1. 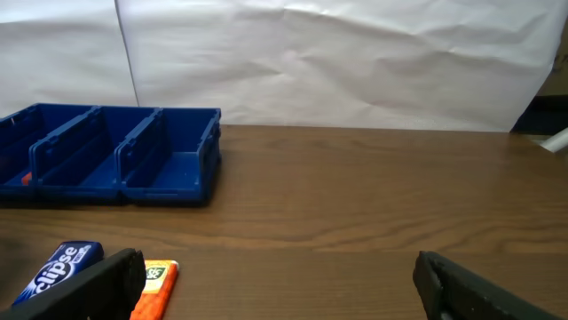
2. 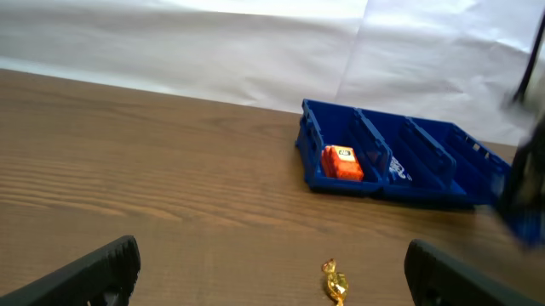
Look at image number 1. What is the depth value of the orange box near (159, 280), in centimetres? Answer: roughly 26.2 cm
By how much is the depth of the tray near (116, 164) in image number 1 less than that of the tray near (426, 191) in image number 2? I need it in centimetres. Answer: 5.2 cm
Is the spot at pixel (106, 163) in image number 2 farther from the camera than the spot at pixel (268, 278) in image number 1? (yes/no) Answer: yes
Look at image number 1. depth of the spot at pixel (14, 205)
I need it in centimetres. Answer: roughly 36.6 cm
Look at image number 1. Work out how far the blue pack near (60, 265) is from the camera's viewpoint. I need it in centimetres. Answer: roughly 26.1 cm
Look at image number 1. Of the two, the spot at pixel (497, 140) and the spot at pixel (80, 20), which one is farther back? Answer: the spot at pixel (497, 140)
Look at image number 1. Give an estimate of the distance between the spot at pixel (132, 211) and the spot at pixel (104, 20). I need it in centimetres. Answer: roughly 35.6 cm
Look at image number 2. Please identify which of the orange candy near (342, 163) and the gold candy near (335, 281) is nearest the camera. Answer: the gold candy
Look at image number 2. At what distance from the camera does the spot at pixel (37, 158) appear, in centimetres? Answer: roughly 35.5 cm
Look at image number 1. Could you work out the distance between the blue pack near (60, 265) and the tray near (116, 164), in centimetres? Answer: roughly 12.2 cm
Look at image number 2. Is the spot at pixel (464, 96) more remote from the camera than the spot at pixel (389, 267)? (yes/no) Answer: yes
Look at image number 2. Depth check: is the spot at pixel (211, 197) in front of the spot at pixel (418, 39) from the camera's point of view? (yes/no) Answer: yes
